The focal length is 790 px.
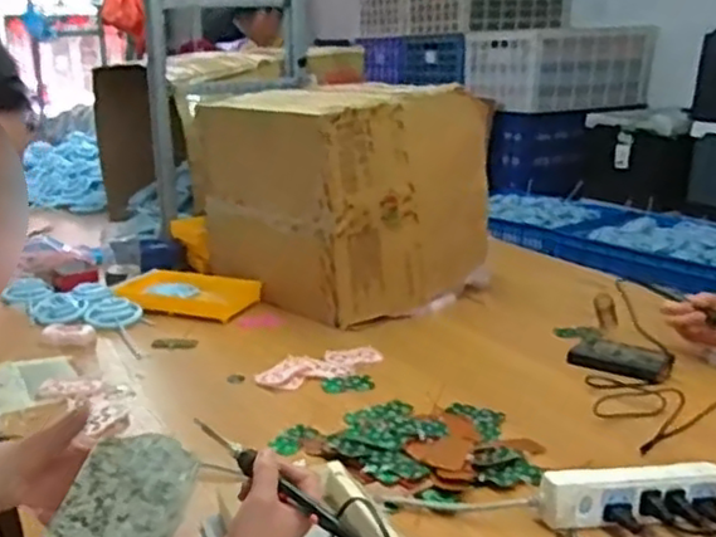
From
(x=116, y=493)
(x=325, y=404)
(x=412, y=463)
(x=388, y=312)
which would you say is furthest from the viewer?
(x=388, y=312)

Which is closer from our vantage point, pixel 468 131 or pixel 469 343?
pixel 469 343

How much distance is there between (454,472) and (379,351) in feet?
1.309

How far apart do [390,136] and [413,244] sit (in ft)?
0.634

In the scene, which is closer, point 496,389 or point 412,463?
point 412,463

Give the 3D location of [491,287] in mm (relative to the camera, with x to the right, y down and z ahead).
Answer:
(250, 38, 1544)

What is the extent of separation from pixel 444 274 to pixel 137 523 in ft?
3.268

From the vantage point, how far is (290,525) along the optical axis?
635 millimetres

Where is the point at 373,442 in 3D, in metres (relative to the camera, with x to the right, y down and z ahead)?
(0.017, 0.203, 0.917)

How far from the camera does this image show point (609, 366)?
1203 millimetres

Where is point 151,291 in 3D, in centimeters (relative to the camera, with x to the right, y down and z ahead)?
(-38.3, 4.1, 143.3)

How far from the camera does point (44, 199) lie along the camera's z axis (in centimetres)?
247.6

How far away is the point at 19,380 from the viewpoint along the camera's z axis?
1081 mm

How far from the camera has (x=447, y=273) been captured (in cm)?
145.9

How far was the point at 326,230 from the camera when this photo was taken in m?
1.302

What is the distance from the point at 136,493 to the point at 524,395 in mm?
672

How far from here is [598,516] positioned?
0.804m

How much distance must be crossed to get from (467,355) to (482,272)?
0.373 metres

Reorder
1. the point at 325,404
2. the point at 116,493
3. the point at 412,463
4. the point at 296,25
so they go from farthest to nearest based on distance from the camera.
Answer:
the point at 296,25
the point at 325,404
the point at 412,463
the point at 116,493

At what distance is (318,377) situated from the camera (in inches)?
44.54

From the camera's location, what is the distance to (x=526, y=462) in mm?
931

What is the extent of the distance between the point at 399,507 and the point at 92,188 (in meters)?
1.989

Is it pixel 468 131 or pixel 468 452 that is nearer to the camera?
pixel 468 452
